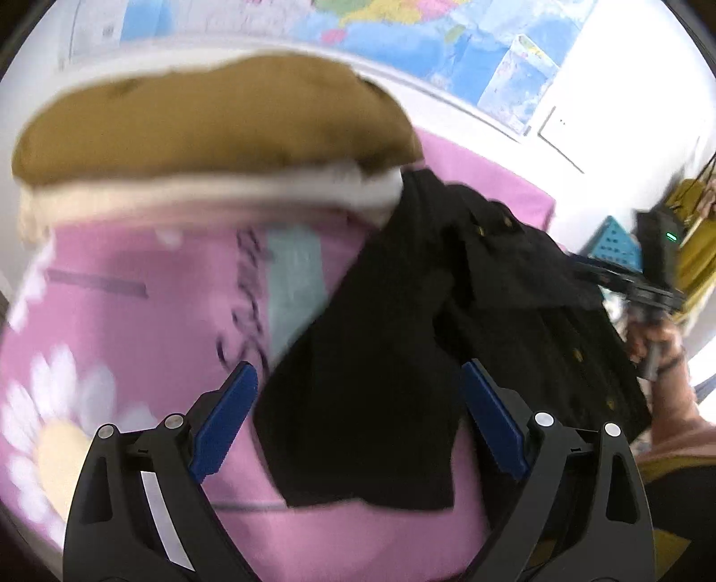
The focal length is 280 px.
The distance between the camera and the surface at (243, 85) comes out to 14.8 cm.
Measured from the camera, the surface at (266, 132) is 15.4 cm away.
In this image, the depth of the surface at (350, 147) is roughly 18.6 cm.
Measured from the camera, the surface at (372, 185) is 23.9 cm away.
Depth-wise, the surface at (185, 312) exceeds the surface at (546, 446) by 10.4 cm.
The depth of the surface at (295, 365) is 15.7 cm.
